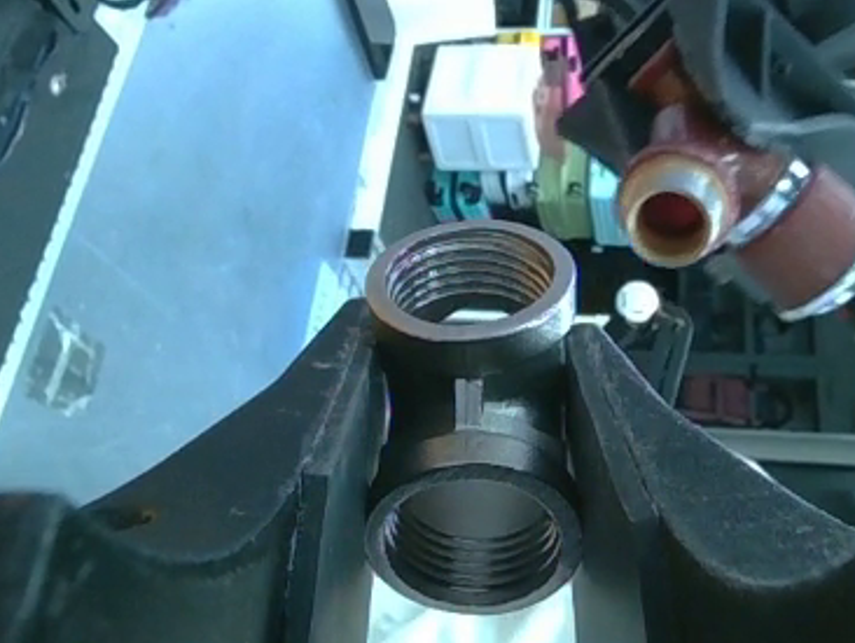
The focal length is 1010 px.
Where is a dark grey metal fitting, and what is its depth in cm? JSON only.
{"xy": [470, 288], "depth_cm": 13.5}
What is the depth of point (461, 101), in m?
3.97
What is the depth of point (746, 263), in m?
0.28
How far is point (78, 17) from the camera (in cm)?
52.3
